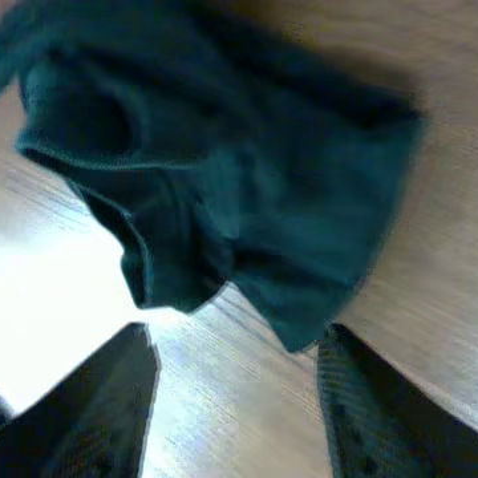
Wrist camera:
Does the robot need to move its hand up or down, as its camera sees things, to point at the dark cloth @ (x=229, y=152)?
up
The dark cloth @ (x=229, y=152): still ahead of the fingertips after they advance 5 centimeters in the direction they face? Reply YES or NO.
YES
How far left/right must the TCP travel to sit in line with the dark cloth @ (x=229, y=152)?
0.3 centimeters left
